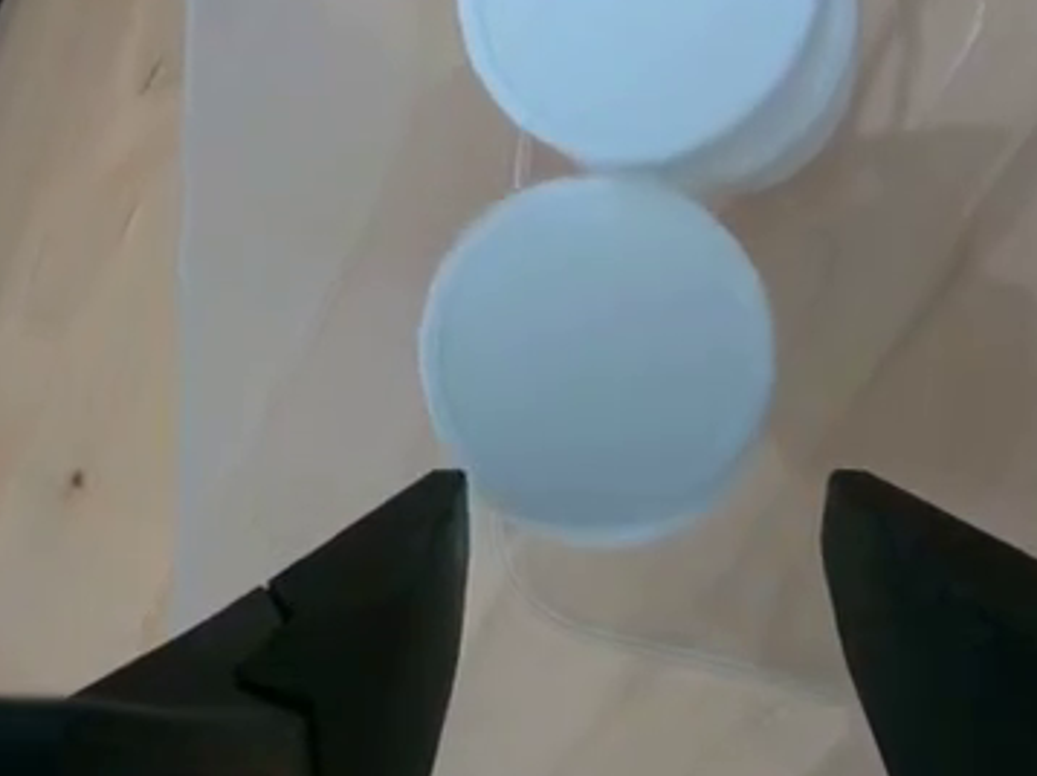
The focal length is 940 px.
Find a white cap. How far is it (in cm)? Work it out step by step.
Position in the image: (595, 334)
Edge pixels: (598, 178), (598, 542)
Size in pixels = 542 - 178 = 364 px
Actual size ~ 4.0 cm
Depth = focal length * actual size / size in pixels = 940 * 4.0 / 364 = 10.3 cm
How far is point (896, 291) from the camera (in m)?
0.159
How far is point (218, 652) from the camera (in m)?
0.064
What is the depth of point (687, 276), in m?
0.099
